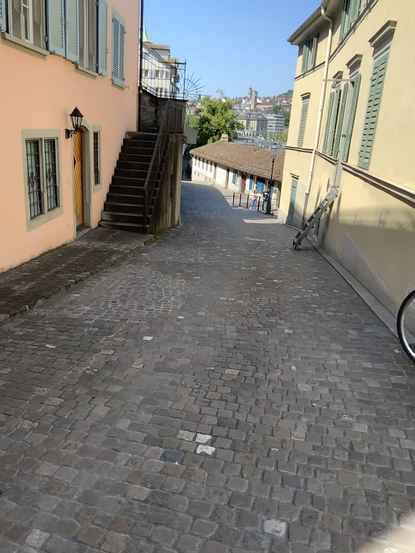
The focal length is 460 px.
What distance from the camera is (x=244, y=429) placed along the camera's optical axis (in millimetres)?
2676

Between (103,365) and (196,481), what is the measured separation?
58.4 inches

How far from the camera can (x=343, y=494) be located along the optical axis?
2.18 metres

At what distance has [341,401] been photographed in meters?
3.04

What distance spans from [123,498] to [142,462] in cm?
28

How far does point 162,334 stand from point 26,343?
113cm

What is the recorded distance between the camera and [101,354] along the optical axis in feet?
12.0

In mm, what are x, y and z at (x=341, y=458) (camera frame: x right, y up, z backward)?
(706, -972, -2453)

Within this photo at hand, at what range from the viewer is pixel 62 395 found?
2975mm

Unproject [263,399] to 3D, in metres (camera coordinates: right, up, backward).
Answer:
(0.36, -0.82, -3.04)

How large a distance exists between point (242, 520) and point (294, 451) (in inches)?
23.9

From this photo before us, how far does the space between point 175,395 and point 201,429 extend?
442 mm

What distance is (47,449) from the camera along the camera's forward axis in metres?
2.40

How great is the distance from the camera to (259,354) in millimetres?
3779

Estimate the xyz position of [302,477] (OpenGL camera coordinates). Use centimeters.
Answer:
(47, -100, -229)

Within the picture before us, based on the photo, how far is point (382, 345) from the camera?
13.2ft

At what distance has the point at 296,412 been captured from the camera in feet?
9.48
